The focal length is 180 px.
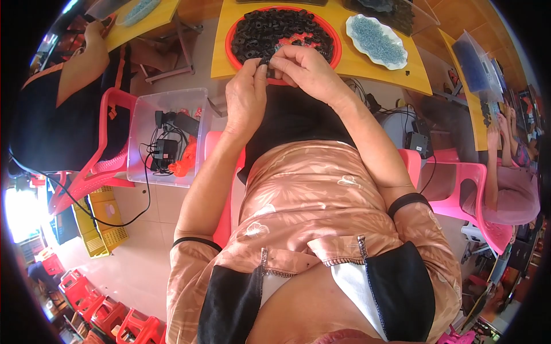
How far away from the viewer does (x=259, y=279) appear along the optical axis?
0.541ft

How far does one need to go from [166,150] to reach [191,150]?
0.098m

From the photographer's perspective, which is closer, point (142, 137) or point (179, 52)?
point (142, 137)

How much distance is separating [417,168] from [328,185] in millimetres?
266

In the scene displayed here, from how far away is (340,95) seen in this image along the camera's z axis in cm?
21.7

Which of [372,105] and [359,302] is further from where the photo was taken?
[372,105]

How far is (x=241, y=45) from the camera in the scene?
0.908 ft

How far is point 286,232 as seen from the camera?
0.691 ft

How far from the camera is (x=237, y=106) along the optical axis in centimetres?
24.5

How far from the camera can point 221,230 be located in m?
0.337

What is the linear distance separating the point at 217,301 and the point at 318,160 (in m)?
0.255

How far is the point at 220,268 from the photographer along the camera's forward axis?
0.189m

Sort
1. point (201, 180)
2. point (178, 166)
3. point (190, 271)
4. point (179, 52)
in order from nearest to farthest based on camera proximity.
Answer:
point (190, 271) → point (201, 180) → point (178, 166) → point (179, 52)

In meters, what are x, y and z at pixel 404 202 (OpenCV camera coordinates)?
(0.188, 0.041, 0.219)

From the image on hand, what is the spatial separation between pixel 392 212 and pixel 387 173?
6.8 cm

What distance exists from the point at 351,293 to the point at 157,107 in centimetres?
77.2

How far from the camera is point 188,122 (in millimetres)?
558

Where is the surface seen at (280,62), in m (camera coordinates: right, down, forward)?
(0.001, -0.170, 0.229)

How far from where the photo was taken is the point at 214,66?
1.005 ft

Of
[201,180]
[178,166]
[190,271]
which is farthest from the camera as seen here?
[178,166]

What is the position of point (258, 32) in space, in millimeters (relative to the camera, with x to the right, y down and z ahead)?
(-46, -299, 281)

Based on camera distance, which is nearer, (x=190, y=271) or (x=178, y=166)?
(x=190, y=271)

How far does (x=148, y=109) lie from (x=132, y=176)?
0.253 metres
